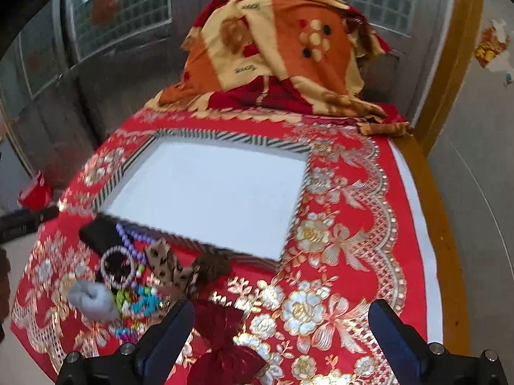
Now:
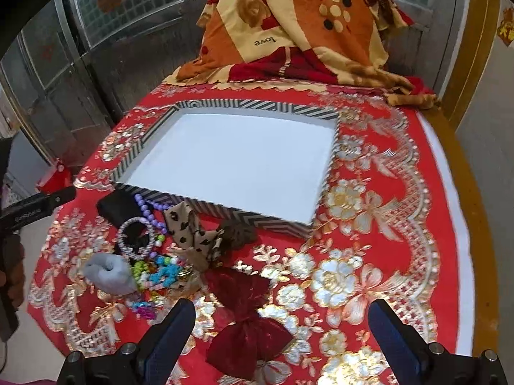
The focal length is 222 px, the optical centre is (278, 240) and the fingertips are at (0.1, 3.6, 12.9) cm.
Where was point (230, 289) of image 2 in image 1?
[207, 319]
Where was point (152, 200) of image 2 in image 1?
[131, 230]
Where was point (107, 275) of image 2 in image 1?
[90, 302]
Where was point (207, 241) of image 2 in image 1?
[184, 276]
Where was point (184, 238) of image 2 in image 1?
[164, 272]
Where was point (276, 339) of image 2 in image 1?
[251, 365]
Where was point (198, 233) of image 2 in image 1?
[176, 269]
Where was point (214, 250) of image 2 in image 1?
[191, 285]
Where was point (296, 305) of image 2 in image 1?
[268, 333]
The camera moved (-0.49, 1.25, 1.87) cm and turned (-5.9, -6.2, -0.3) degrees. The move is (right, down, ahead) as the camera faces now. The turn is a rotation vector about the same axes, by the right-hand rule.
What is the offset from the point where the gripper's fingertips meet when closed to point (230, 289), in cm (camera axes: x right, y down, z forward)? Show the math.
In image 1: (207, 319)
Lens distortion: small
With the camera's turn undone = (207, 319) rotated by (5.9, 6.2, 0.3) degrees = (234, 292)
Shift in x = 234 - 230 = 4 px, too small to triangulate
Estimated depth: about 21.2 cm
Right of the camera: about -4.7 cm
Down from the camera: about 4.9 cm
From the fingertips = (right, down, depth) - fingertips = (-4.7, 4.9, 21.2) - (0.1, 3.6, 12.9) = (-4.8, 1.3, 8.3) cm
Between the fingers? no
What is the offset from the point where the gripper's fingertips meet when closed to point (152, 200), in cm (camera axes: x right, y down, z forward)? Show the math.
In image 1: (131, 230)
Lens distortion: too large to triangulate
Estimated depth: about 28.0 cm
Right of the camera: about -18.2 cm
Down from the camera: about -5.8 cm
From the fingertips = (right, down, depth) - fingertips = (-18.2, -5.8, 28.0) - (0.1, 3.6, 12.9) = (-18.3, -9.4, 15.1) cm
Between the fingers? no
